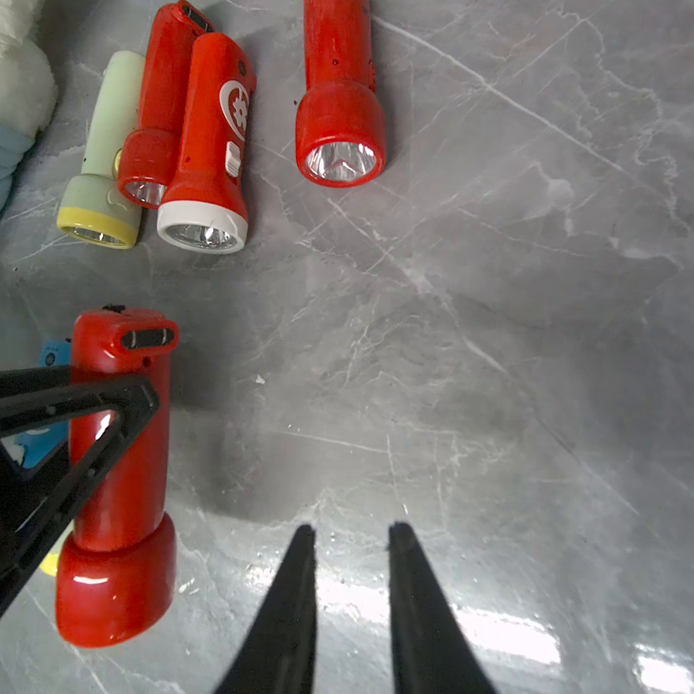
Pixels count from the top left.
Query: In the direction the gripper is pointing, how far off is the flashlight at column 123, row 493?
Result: 54mm.
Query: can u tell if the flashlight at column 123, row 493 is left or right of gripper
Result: Left.
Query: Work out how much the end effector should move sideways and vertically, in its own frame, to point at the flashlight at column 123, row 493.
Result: Left by 86mm / down by 47mm.
